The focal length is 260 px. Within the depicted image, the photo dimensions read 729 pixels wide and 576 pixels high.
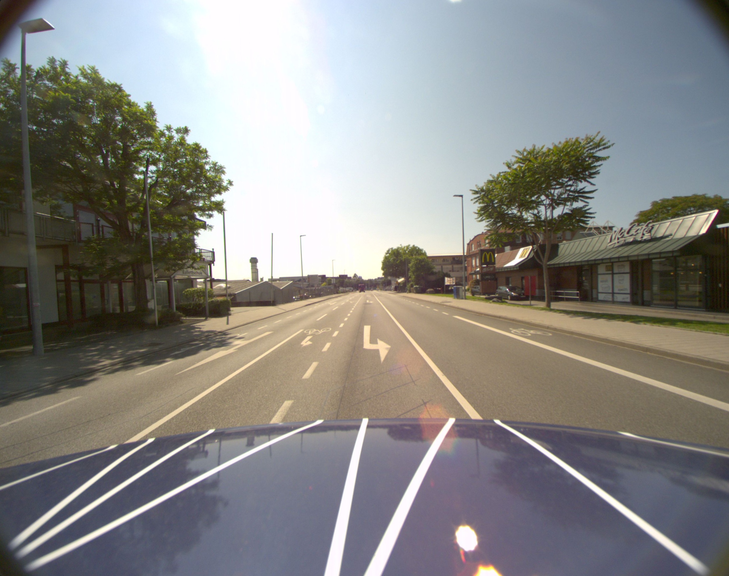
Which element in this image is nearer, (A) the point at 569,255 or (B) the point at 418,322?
(B) the point at 418,322

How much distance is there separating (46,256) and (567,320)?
75.9ft

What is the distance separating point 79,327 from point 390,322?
15.6m

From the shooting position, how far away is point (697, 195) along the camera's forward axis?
4125 cm

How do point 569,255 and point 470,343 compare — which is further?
point 569,255

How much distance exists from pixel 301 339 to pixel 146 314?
29.3ft

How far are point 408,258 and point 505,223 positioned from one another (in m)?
46.2

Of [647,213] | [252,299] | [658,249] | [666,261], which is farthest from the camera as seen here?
[647,213]

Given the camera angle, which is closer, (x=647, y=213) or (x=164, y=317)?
(x=164, y=317)

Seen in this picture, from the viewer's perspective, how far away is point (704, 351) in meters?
5.38

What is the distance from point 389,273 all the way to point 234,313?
172ft

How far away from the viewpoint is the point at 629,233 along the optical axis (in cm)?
1721

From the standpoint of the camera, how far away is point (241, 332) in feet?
37.8

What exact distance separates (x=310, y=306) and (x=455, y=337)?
1906cm

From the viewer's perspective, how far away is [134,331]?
11588 millimetres

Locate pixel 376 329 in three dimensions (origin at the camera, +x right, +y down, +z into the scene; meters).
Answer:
(0.41, 1.49, 9.86)

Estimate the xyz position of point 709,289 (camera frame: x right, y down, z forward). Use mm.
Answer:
(18372, -84, 13684)

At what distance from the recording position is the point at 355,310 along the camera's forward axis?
17982 millimetres

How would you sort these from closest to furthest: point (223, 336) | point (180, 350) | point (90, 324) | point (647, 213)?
1. point (180, 350)
2. point (223, 336)
3. point (90, 324)
4. point (647, 213)

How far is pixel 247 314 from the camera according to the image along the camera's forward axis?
18.4 meters

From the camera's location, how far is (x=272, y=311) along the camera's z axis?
20.9 metres

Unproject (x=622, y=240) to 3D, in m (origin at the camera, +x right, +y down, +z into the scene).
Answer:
(17.68, -3.46, 17.66)

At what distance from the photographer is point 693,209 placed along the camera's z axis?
4012 cm
